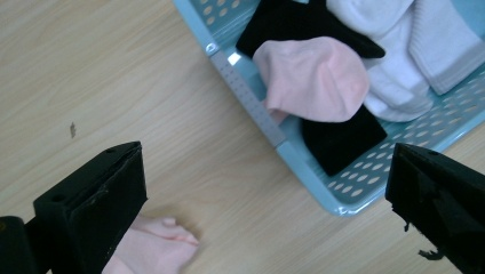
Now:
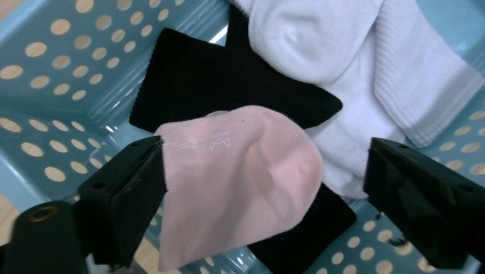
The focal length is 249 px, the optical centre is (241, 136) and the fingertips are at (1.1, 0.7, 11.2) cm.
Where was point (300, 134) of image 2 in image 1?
[356, 59]
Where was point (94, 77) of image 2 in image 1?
[223, 10]
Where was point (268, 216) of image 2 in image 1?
[330, 106]
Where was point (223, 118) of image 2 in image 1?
[306, 41]
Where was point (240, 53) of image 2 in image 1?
[318, 9]
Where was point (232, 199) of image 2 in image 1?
[310, 86]
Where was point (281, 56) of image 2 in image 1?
[347, 13]
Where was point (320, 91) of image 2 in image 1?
[371, 40]
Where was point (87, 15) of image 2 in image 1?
out of view
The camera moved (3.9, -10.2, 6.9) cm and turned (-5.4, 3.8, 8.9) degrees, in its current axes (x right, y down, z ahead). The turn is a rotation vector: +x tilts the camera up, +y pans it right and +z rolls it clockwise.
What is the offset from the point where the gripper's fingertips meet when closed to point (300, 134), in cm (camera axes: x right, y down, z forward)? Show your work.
Same point in image 1: (356, 59)
Lens distortion: small
Without the rotation = (356, 59) rotated by (5.4, -3.8, -8.9) degrees = (325, 19)
Parallax in y = 19 - 134 = -115 px
Pixels from centre = 19 - 136 = -117 px
Depth = (focal length * move down - pixels from centre * move ahead) / parallax = (249 * (-10.2) - (-117) * 6.9) / (-115) = (-2539.8 - (-807.3)) / (-115) = -1732.5 / (-115) = 15.1 cm
Right of the camera = (x - centre x) * depth / focal length = (300 - 241) * 15.1 / 249 = 3.6 cm
Down from the camera = (y - centre y) * depth / focal length = (134 - 136) * 15.1 / 249 = -0.1 cm
From the fingertips = (right, down, depth) - fingertips = (3.6, -0.1, 15.1) - (1.1, 0.7, 11.2) = (2.5, -0.8, 3.9) cm
Would the fingertips close on that exact spot? no
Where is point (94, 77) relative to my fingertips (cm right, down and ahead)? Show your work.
Same point in image 1: (223, 10)
Lens distortion: small
Without the rotation = (223, 10) rotated by (5.4, -3.8, -8.9) degrees = (182, -16)
Parallax in y = -16 - 77 = -93 px
Pixels from centre = -16 - 136 = -152 px
Depth = (focal length * move down - pixels from centre * move ahead) / parallax = (249 * (-10.2) - (-152) * 6.9) / (-93) = (-2539.8 - (-1048.8)) / (-93) = -1491 / (-93) = 16.0 cm
Right of the camera ≈ -9.6 cm
Down from the camera ≈ -3.9 cm
From the fingertips = (right, down, depth) - fingertips = (-9.6, -3.9, 16.0) - (1.1, 0.7, 11.2) = (-10.7, -4.6, 4.8) cm
Would the fingertips close on that exact spot? no
